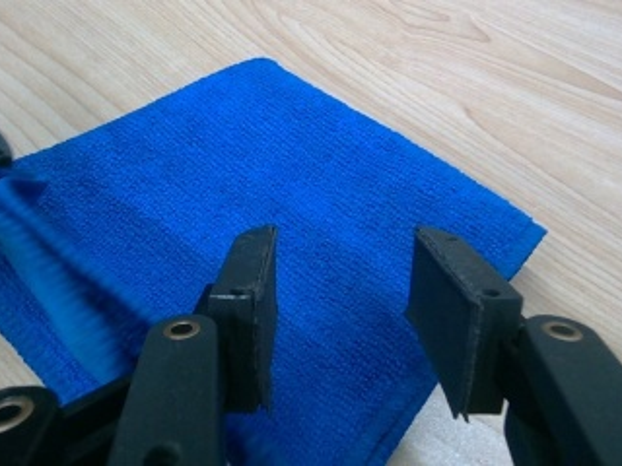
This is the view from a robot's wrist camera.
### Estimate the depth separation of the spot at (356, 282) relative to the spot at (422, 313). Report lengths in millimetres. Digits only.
24

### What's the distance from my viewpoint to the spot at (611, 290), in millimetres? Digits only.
145

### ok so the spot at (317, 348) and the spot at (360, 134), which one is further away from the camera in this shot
spot at (360, 134)

